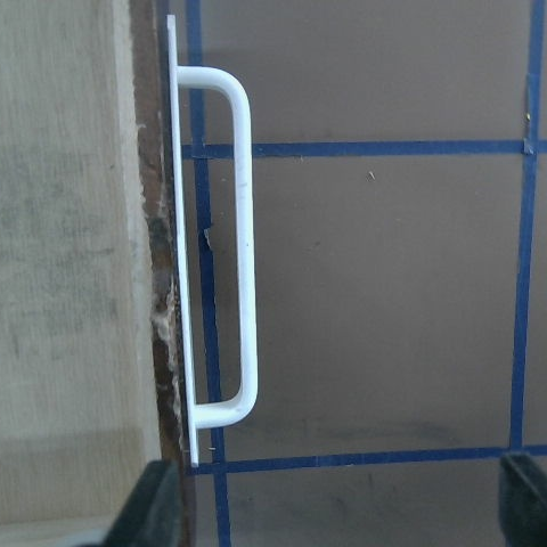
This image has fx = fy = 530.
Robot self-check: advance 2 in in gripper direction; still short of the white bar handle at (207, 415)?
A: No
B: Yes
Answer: B
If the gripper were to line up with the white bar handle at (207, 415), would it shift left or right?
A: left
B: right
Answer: A
